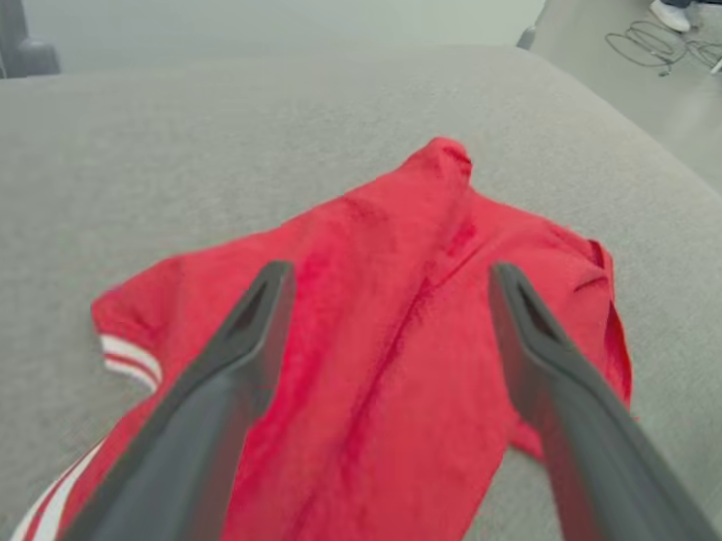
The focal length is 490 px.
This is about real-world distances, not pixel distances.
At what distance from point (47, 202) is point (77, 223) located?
0.024 meters

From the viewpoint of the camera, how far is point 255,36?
0.725 metres

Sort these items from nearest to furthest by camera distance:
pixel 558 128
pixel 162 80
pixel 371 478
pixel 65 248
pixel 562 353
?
1. pixel 562 353
2. pixel 371 478
3. pixel 65 248
4. pixel 162 80
5. pixel 558 128

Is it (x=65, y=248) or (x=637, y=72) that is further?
(x=637, y=72)

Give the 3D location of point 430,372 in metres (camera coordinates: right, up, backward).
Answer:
(0.033, -0.047, -0.226)

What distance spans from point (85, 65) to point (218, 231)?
50.2 cm

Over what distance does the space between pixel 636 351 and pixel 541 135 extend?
23.6 cm

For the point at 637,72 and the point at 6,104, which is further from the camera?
the point at 637,72

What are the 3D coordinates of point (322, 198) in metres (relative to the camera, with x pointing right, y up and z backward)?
(-0.025, 0.049, -0.326)

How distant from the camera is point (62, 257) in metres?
0.254

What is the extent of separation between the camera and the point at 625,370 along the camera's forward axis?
292 millimetres

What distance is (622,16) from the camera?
2340 millimetres

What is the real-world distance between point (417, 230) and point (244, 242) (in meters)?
0.084

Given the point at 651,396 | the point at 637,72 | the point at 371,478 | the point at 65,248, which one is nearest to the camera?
the point at 371,478

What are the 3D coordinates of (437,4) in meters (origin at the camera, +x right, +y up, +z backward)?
(0.142, 0.490, -0.860)

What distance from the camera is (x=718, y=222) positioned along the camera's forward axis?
477 mm

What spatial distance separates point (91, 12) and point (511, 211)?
579 millimetres

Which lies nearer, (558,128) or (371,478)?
(371,478)

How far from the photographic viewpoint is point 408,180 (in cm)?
26.2

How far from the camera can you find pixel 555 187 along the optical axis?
41.6 centimetres

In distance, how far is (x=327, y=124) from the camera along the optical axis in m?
0.386

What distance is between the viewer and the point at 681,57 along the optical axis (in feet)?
7.105

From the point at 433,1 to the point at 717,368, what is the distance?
30.09 inches
